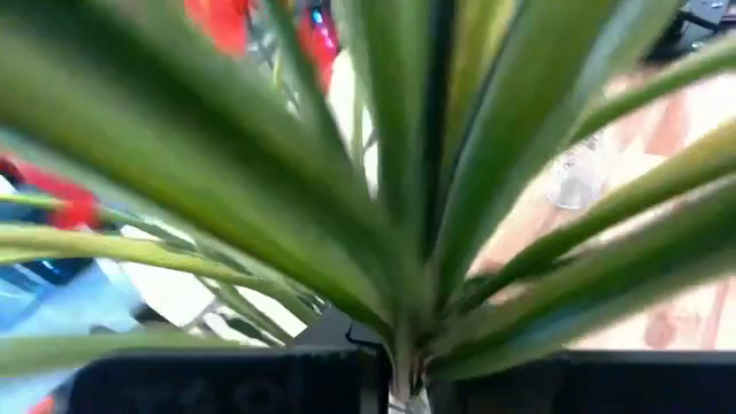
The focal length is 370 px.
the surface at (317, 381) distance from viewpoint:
0.036 meters
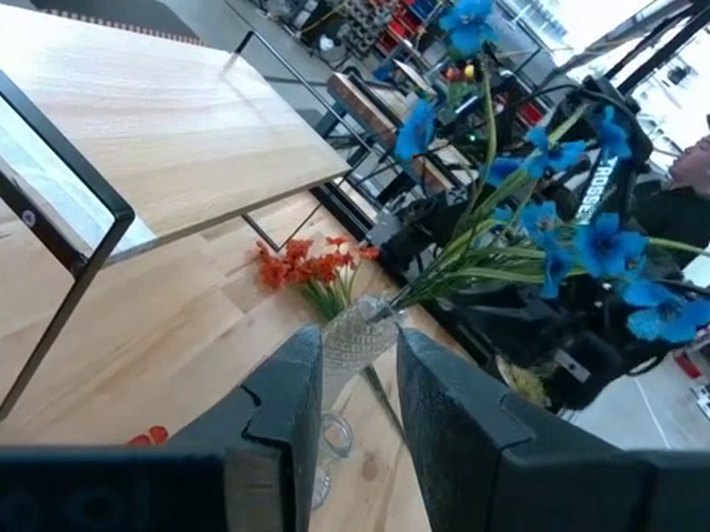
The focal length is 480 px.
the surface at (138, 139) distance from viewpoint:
0.302 meters
